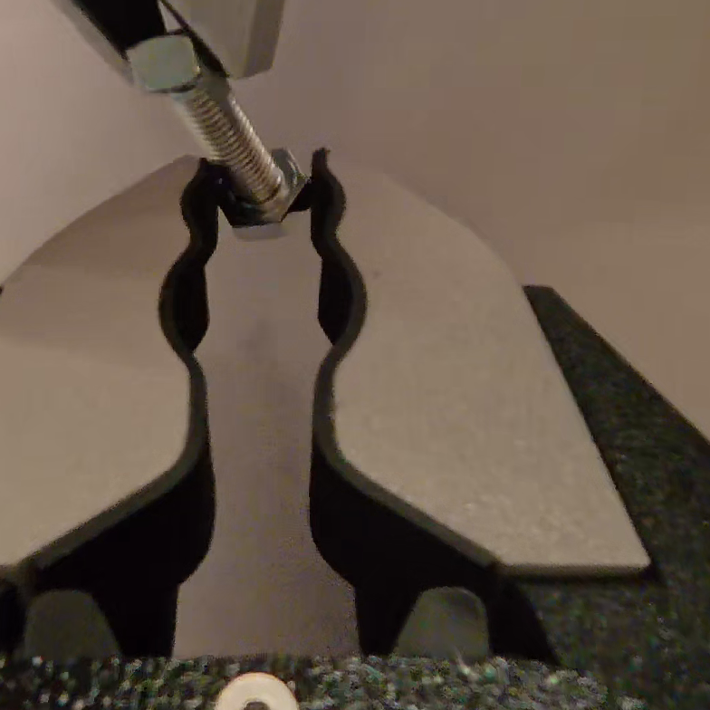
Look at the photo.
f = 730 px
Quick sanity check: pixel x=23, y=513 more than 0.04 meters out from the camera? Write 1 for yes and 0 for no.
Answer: 1
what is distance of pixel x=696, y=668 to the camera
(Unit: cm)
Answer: 6.7 centimeters
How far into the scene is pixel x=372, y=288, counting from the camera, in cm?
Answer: 9.5 centimeters
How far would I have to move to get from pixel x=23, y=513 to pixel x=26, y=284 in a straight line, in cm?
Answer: 3.5 centimeters
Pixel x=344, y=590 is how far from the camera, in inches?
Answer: 5.8 inches
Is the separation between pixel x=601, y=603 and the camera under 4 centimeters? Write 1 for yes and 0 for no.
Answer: 0
